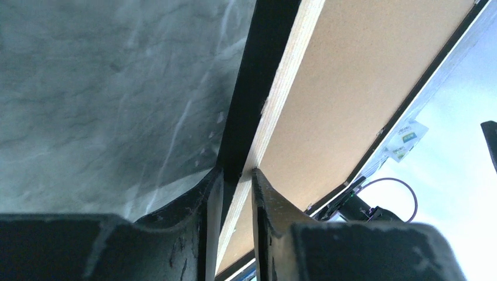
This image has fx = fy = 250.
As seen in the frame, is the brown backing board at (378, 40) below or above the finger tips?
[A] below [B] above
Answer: [B] above
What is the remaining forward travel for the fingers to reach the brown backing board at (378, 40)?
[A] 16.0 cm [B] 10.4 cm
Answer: [B] 10.4 cm
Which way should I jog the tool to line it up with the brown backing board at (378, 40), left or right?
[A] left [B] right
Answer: [B] right
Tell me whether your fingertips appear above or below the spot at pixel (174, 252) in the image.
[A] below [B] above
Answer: [B] above
